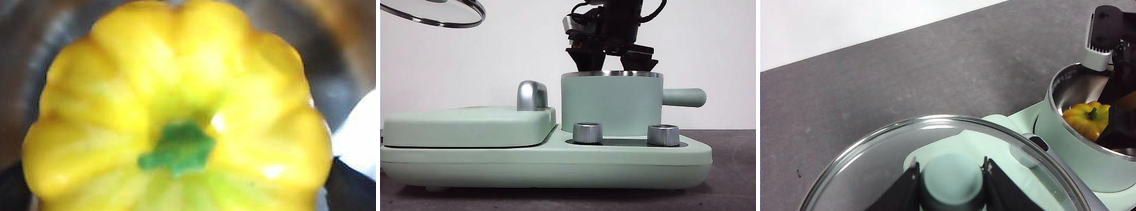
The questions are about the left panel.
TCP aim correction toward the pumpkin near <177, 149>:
0.0 inches left / 0.8 inches up
